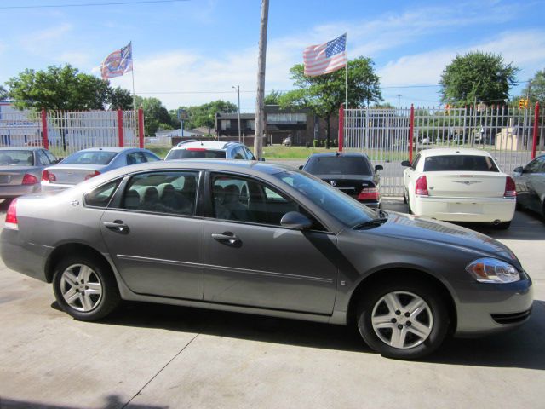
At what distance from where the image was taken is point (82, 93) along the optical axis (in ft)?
128

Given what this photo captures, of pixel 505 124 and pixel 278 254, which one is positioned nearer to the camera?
pixel 278 254

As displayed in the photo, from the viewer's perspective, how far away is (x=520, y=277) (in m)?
3.68

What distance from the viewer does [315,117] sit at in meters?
76.4

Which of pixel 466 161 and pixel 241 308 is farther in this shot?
pixel 466 161

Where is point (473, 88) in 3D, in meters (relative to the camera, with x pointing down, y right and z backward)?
(-12.09, 20.85, -47.81)

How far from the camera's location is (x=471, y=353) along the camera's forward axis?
3828mm

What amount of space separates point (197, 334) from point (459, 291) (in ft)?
7.43

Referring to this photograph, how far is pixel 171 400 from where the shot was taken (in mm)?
3082

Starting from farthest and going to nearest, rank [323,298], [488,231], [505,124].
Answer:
[505,124] → [488,231] → [323,298]

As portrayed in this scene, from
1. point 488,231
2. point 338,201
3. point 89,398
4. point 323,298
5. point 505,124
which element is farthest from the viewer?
point 505,124

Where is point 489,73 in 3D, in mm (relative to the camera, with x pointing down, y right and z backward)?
(-13601, 22550, -47844)

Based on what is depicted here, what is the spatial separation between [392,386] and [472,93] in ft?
165

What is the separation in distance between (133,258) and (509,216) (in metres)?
6.82

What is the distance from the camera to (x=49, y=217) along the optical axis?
4.40m

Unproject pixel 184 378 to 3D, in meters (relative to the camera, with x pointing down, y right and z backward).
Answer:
(1.28, -0.65, -3.37)

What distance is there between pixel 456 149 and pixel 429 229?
6.09m

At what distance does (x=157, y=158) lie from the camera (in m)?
12.3

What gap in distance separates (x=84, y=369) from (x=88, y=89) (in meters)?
40.9

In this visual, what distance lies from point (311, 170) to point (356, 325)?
17.2ft

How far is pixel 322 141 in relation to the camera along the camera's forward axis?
244 feet

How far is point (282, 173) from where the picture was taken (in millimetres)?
4355

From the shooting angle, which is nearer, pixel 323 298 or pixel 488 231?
pixel 323 298
